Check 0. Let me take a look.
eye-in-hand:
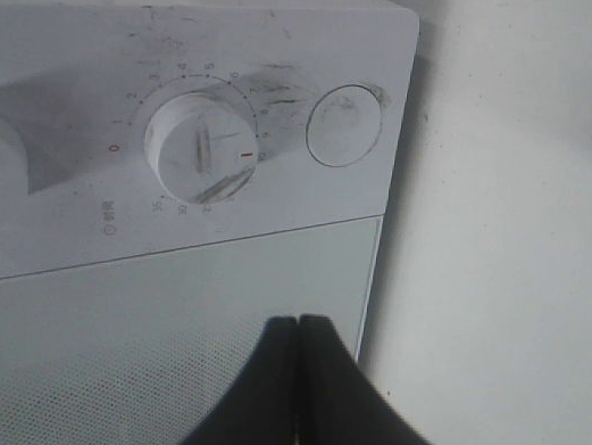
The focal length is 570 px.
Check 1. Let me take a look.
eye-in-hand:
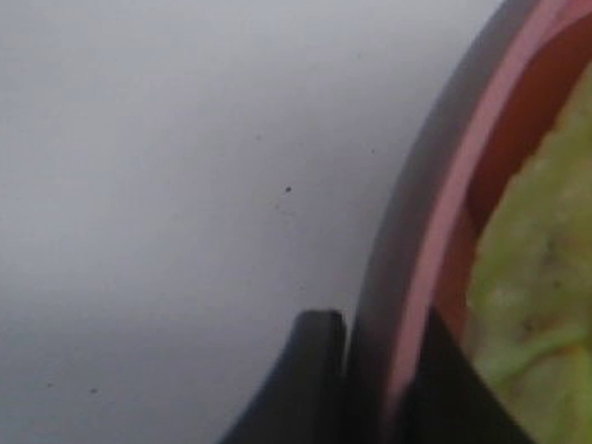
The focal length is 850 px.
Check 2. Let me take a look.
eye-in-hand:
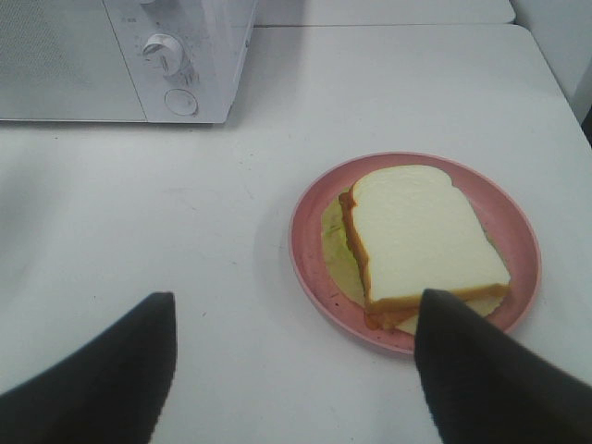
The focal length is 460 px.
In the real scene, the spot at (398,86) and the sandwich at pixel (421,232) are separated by 11.0 inches, point to point.
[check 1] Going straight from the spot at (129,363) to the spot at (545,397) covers 6.2 inches.
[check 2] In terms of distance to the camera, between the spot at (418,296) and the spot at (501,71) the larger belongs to the spot at (501,71).
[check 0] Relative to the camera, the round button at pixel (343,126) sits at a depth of 9.1 inches.
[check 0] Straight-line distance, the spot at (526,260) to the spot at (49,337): 7.3 inches.
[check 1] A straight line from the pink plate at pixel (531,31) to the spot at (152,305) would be 6.8 inches long.
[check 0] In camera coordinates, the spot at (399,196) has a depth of 11.1 inches.
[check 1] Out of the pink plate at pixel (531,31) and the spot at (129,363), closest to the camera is the pink plate at pixel (531,31).
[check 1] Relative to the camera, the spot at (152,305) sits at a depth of 10.1 inches.
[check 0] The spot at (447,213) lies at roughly 9.9 inches from the camera.
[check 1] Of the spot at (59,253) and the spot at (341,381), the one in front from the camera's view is the spot at (341,381).
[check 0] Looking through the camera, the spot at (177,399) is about 10.5 inches away.
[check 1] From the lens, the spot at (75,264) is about 9.6 inches away.
